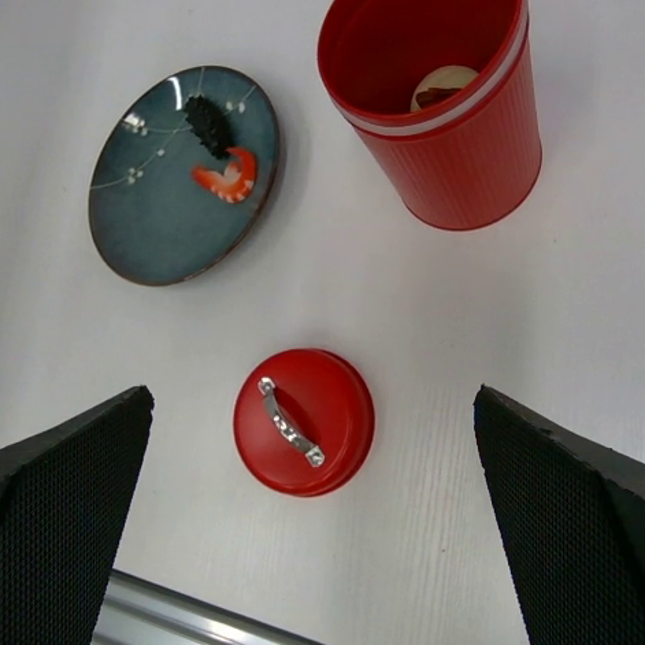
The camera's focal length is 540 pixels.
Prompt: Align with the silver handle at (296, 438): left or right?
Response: left

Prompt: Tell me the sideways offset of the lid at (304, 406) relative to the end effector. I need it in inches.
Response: 0.3 in to the left

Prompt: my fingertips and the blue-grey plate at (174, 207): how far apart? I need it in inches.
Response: 15.5 in

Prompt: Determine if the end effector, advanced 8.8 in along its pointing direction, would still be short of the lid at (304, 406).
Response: no

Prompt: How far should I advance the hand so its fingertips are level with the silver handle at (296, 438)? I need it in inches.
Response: 3.8 in

